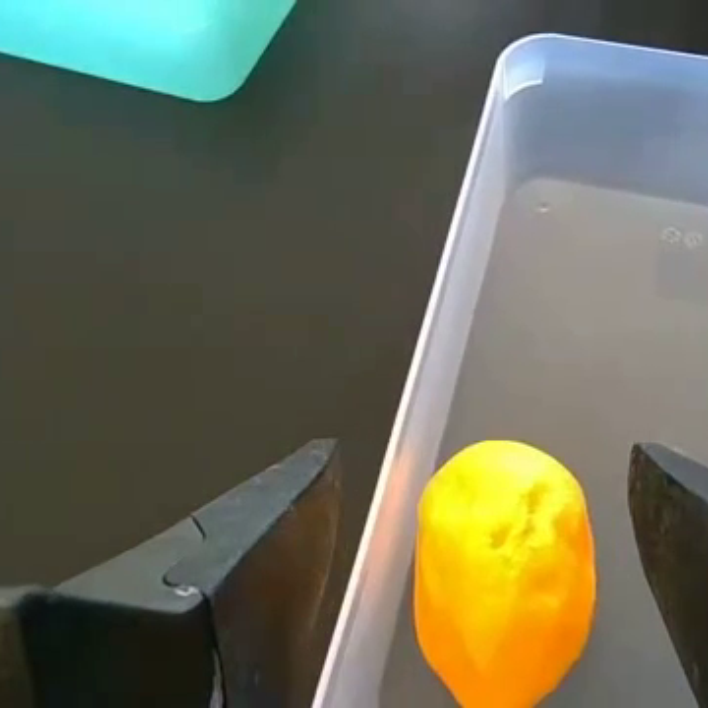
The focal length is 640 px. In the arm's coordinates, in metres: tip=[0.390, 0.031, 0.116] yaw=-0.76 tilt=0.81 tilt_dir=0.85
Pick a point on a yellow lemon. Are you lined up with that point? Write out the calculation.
Yellow lemon: pixel (506, 573)
Spot straight below the gripper: (480, 547)
Gap right in the image ≈ 0.006 m
Gap up in the image ≈ -0.007 m
Image right, in the arm's axes = (cos(yaw), sin(yaw)) = (cos(-0.76), sin(-0.76)) = (0.725, -0.689)
Image up, in the arm's axes = (-sin(yaw), cos(yaw)) = (0.689, 0.725)
Move = gap right × image right + gap up × image up = 0.006 × (0.725, -0.689) + (-0.007) × (0.689, 0.725) = (0.000, -0.009) m
Goal = tip + move = (0.390, 0.031) + (0.000, -0.009) = (0.390, 0.022) m
Length of the move = √(0.000² + (-0.009)²) = 0.009 m
Lined up (within 0.02 m)? 0.009 < 0.02, so yes
